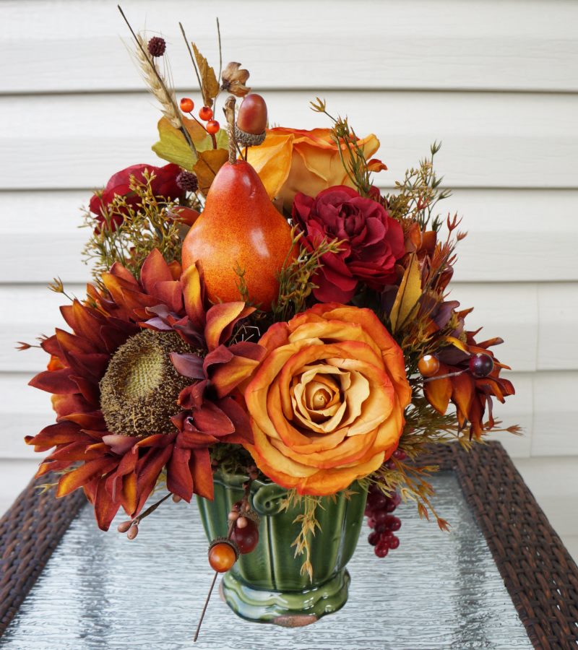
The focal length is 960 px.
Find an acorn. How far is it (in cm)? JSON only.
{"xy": [251, 120], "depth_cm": 59.0}
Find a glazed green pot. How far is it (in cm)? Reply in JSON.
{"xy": [275, 555], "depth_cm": 69.7}
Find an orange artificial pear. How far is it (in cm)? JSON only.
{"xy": [238, 237], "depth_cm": 61.4}
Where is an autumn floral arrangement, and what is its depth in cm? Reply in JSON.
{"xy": [261, 321], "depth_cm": 65.4}
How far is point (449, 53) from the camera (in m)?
1.025
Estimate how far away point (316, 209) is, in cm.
63.2
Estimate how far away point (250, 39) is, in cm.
102.1
